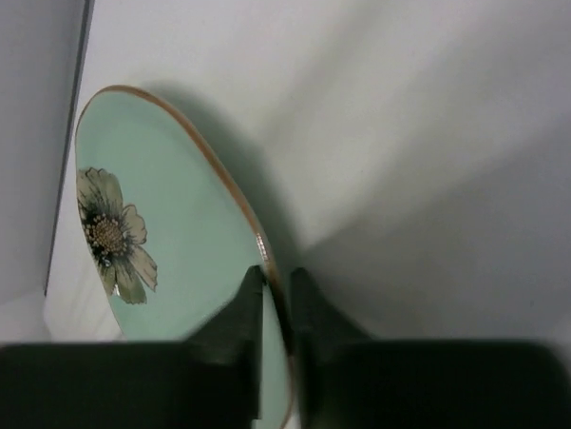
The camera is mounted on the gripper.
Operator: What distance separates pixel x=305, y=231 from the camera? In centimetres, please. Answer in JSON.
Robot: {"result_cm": 13.8}
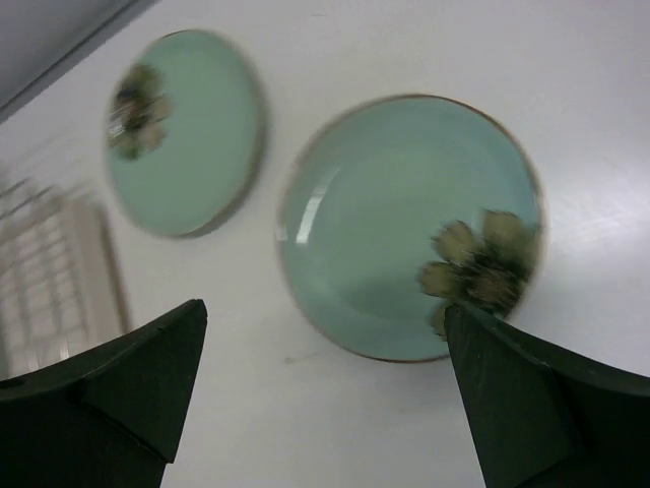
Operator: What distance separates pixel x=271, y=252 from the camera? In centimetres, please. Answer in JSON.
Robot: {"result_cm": 36.0}
